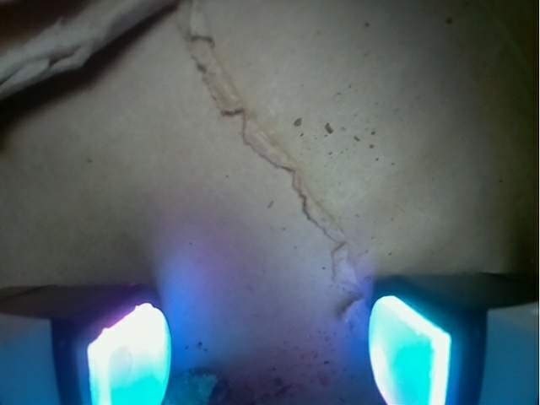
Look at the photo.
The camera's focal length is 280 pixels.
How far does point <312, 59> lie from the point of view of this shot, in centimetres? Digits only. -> 7.6
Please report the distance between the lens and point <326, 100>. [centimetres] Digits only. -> 7.8
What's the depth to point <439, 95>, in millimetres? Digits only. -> 77
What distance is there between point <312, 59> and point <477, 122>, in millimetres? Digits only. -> 52
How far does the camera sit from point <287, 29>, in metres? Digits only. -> 0.074
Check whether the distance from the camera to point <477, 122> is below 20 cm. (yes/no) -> yes
